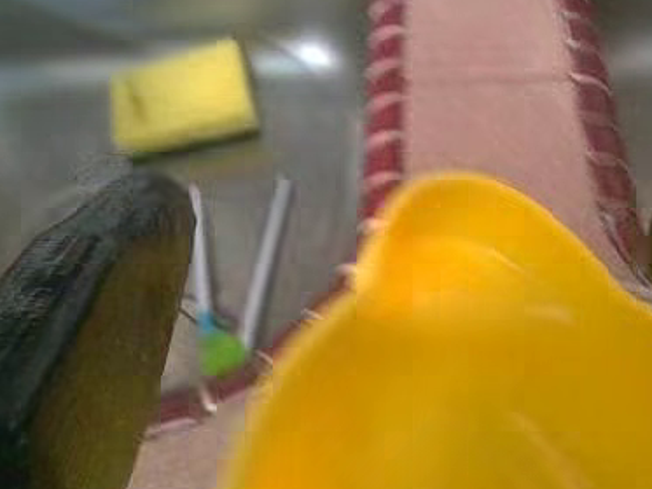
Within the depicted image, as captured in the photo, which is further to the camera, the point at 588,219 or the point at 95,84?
the point at 95,84

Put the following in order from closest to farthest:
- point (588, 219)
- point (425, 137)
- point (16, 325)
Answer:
point (16, 325)
point (588, 219)
point (425, 137)

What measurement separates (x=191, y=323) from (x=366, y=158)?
0.619 ft

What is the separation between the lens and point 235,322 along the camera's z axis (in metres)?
0.399

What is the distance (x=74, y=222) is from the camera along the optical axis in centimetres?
8.1

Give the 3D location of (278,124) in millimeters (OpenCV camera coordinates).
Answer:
(-32, -82, 471)

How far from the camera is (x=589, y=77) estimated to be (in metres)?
0.255

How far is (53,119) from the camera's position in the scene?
0.512 meters

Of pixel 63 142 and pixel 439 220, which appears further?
pixel 63 142

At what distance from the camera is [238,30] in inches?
18.84

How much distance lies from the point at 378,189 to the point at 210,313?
0.627 ft

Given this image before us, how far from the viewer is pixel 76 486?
71 millimetres

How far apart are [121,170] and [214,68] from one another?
0.307ft

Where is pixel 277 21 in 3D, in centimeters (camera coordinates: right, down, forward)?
(-3.3, -15.1, 46.3)

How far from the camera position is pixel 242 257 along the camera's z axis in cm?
42.5

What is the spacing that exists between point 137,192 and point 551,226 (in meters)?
0.084

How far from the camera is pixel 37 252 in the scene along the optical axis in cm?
7.5

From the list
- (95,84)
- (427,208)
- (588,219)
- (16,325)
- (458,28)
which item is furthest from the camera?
(95,84)

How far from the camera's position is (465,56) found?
269 mm

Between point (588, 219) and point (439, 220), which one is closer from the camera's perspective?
point (439, 220)

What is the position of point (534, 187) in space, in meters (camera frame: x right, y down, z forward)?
(0.069, -0.019, 0.228)

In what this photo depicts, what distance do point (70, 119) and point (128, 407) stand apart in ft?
1.541

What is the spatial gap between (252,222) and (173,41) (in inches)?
6.14
